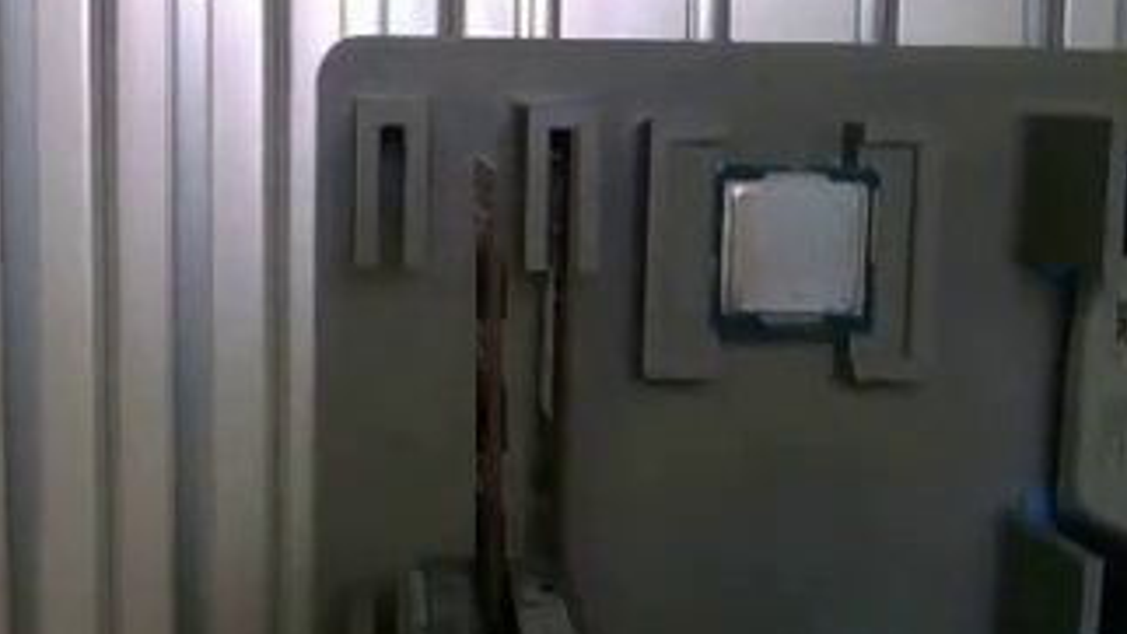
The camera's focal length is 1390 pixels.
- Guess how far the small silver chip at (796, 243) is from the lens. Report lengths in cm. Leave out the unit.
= 30
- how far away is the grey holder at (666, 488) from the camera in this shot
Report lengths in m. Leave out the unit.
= 0.32
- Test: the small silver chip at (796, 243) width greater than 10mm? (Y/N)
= Y
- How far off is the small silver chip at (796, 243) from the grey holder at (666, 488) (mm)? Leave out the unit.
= 64
